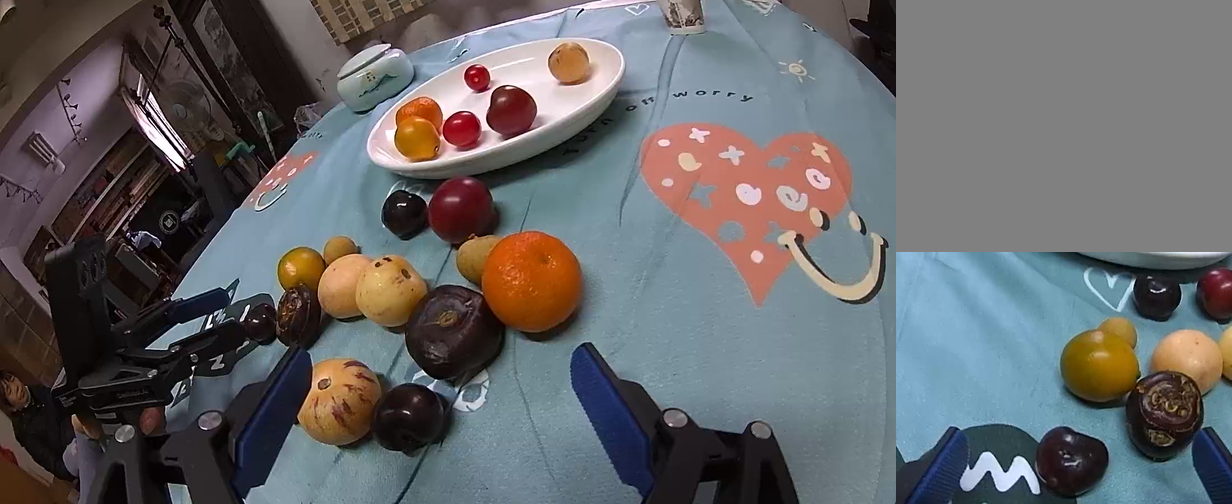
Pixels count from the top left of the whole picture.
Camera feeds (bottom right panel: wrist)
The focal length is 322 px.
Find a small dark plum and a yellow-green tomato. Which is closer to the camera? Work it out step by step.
Small dark plum: pixel (1072, 461), depth ≈ 12.8 cm
Yellow-green tomato: pixel (1099, 367), depth ≈ 15.4 cm
Compare the depths: 12.8 < 15.4
Closer to the camera: small dark plum
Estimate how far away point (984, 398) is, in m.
0.164
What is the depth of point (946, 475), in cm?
9.1
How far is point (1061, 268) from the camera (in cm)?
26.0
